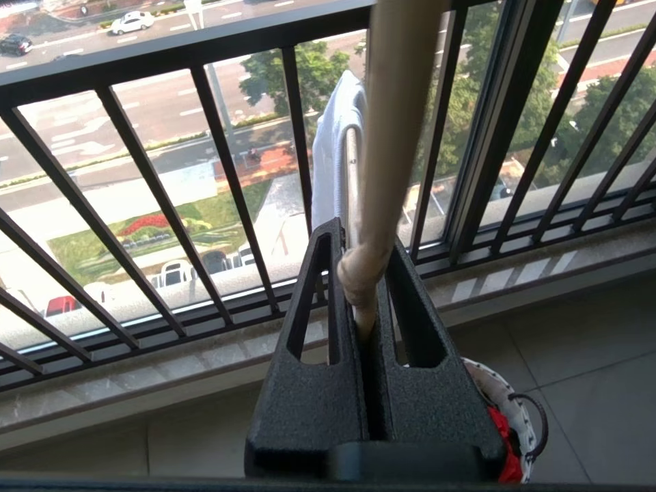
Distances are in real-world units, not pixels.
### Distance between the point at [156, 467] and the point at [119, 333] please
I get 0.422 metres.

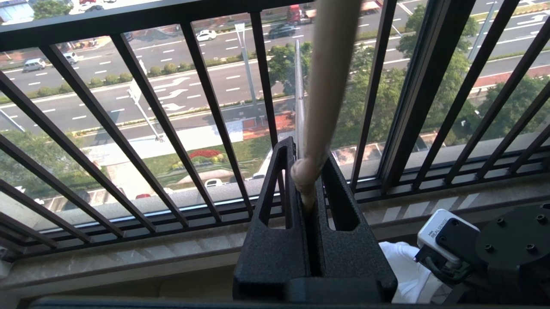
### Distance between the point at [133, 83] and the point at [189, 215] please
I get 0.483 metres.

